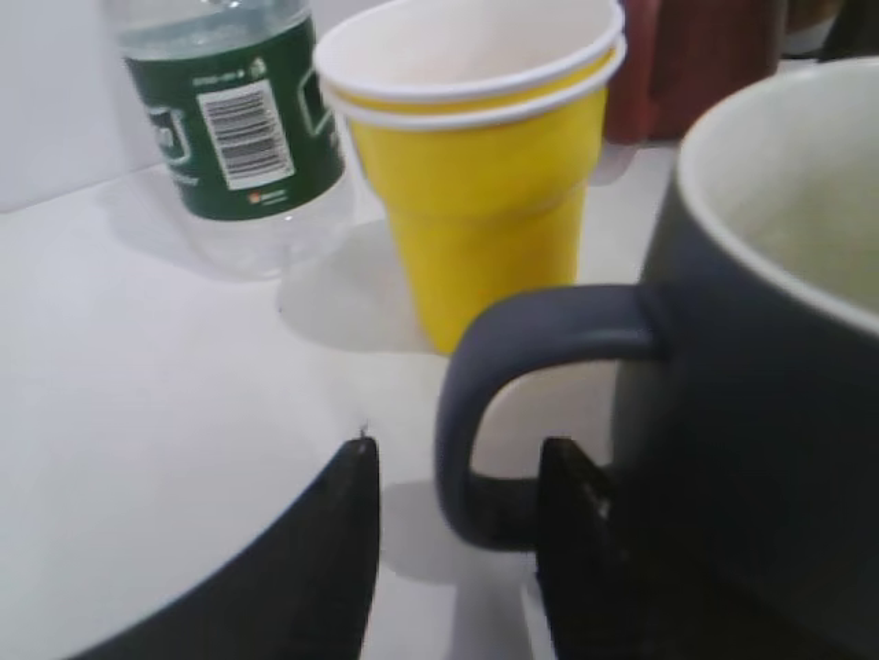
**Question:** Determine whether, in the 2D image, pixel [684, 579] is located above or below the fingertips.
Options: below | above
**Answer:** below

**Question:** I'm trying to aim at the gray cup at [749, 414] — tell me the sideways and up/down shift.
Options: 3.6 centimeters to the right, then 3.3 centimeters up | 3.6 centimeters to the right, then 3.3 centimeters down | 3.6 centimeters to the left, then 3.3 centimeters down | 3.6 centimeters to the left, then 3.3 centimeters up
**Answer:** 3.6 centimeters to the right, then 3.3 centimeters up

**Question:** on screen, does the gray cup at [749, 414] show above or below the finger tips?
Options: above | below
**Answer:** above

